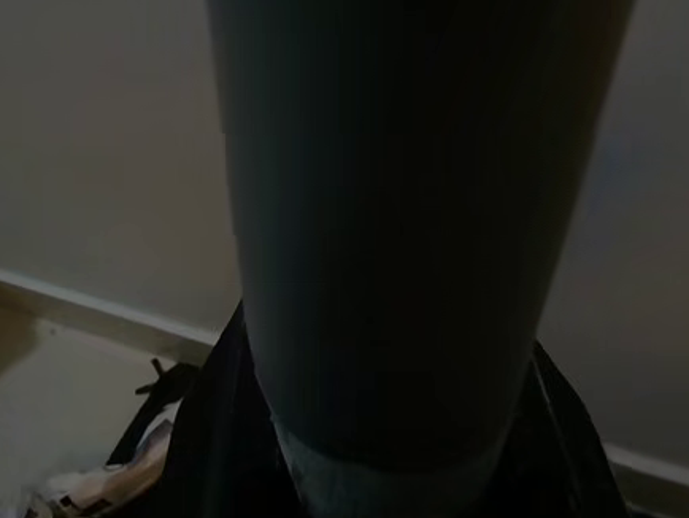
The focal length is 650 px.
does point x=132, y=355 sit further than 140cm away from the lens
no
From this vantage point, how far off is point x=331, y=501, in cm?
6.4cm
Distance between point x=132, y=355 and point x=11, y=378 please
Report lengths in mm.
177mm
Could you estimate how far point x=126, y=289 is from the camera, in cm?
79.5cm
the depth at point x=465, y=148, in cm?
4.6cm
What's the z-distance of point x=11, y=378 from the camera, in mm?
903mm
